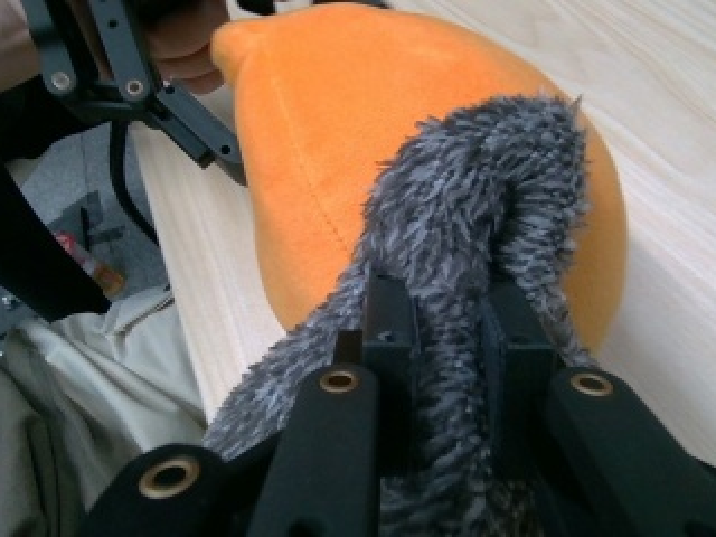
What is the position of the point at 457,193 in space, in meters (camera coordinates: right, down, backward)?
(0.020, -0.015, -0.094)

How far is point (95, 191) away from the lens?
4.780ft

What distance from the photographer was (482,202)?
95mm

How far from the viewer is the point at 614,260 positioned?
13.6cm

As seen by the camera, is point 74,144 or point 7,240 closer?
point 7,240

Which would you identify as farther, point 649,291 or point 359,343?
point 649,291

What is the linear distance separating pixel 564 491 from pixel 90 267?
126.4 centimetres

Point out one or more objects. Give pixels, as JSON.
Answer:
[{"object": "orange plush", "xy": [363, 124]}]

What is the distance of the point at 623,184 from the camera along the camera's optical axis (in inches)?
7.98

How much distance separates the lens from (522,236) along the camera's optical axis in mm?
101

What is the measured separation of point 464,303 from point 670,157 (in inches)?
6.71

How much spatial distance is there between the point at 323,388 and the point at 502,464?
33 millimetres

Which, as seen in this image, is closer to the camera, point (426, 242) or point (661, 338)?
point (426, 242)

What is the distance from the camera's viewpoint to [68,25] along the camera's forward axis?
166 millimetres

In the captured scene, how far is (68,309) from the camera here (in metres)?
0.495

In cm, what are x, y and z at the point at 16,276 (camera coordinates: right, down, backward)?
(-30.6, 0.7, -45.5)

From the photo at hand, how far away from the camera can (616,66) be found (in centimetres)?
23.5

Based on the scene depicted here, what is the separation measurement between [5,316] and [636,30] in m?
1.463
